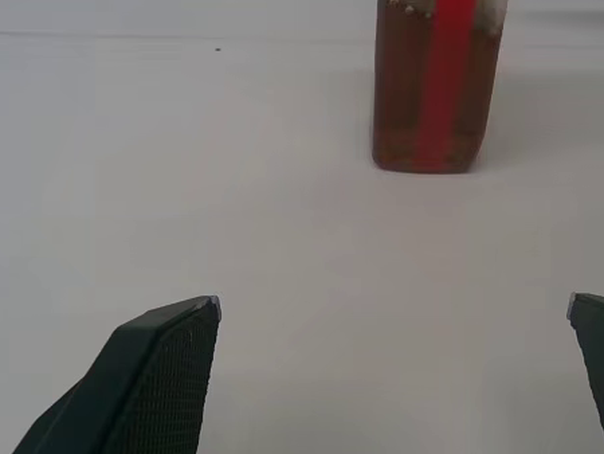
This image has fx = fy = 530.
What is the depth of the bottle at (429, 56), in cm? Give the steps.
True span ≈ 4.1 cm
Edges: (376, 53), (496, 60)
Apparent span = √((496 − 376)² + (60 − 53)²) = 120 px
Depth = focal length × true span ÷ apparent span = 530 × 4.1 ÷ 120 = 18.1 cm
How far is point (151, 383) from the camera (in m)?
0.07
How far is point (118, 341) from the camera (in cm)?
7.3
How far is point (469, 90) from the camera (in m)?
0.19
